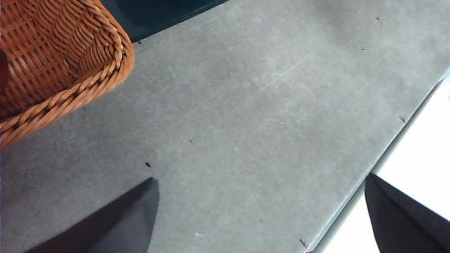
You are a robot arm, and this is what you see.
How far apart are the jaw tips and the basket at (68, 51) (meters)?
0.257 m
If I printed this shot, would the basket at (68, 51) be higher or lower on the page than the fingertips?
higher
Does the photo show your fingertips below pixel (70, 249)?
no
